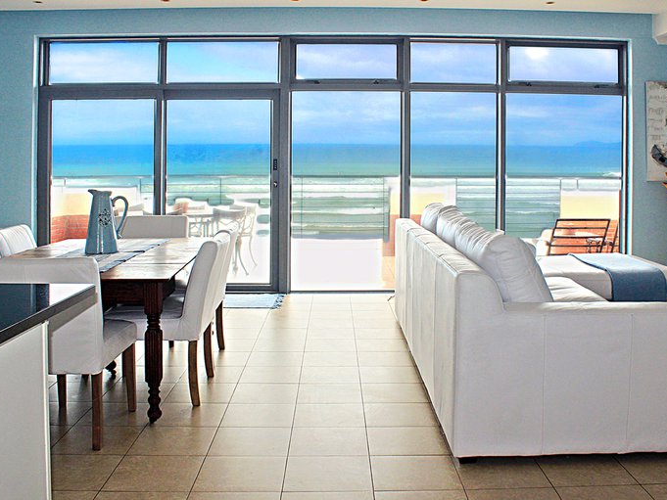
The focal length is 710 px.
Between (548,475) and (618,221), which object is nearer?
(548,475)

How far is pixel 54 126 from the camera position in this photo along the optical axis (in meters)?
6.98

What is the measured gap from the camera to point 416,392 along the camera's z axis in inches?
144

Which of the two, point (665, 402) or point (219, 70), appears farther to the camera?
point (219, 70)

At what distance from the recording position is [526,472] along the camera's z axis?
2.63m

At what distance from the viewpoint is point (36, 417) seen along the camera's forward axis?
4.78ft

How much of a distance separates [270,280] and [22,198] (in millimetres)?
2457

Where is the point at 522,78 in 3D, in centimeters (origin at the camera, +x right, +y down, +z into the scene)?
(183, -166, 686)

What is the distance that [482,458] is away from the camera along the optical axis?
9.10 feet

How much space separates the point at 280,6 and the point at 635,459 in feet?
16.5

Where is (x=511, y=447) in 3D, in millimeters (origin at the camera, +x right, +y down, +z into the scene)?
(671, 744, 2668)

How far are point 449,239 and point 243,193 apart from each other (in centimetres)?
357

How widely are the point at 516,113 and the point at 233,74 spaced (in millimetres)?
2756

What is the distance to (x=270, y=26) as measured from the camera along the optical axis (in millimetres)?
6572

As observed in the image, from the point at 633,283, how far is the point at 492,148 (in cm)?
250

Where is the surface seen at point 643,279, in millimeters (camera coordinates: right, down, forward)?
(2119, 200, 4812)

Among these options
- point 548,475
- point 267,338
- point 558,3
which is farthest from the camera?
point 558,3

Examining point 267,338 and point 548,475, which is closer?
point 548,475

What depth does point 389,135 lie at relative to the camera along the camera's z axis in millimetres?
6901

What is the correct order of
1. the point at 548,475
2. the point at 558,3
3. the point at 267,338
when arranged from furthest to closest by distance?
the point at 558,3, the point at 267,338, the point at 548,475

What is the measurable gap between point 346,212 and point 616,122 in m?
2.80

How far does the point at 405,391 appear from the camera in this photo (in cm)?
368

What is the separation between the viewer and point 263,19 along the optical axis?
6.57 m
